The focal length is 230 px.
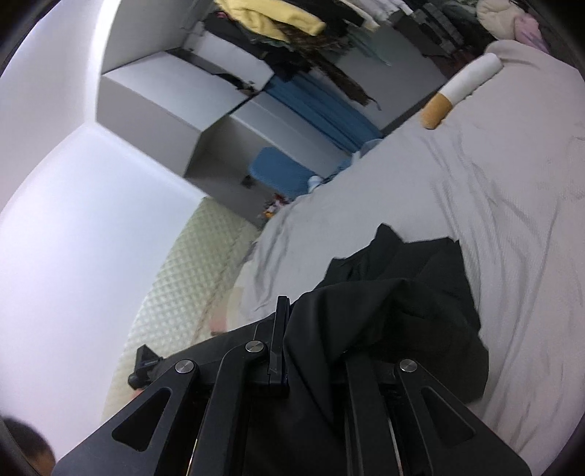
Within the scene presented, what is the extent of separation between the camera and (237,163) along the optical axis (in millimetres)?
1758

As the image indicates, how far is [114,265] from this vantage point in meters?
1.111

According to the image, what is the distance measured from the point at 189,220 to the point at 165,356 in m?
0.886

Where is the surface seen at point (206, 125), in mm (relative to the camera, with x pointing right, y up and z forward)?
(-536, 762, 1225)

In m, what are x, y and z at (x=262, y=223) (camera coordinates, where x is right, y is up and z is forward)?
(-0.216, 0.169, 1.779)

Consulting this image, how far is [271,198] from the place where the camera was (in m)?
1.925

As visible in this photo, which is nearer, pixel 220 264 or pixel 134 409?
pixel 134 409

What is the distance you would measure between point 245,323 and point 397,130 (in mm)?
1018

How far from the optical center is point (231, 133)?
1.526m

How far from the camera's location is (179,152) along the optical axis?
1.320 metres

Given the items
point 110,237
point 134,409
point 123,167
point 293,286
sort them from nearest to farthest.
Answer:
point 134,409 → point 293,286 → point 110,237 → point 123,167

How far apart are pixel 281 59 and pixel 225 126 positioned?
2.305ft

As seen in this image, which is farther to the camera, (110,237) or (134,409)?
(110,237)

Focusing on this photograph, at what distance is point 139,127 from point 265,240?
1250 mm

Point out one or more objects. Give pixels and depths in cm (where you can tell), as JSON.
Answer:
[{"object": "padded headboard", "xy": [183, 293], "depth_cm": 121.3}, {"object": "cigarette-shaped cushion", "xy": [457, 92]}]

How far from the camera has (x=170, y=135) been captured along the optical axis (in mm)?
1215

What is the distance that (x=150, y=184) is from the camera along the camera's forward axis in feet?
4.748

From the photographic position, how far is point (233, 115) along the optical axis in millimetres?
1425
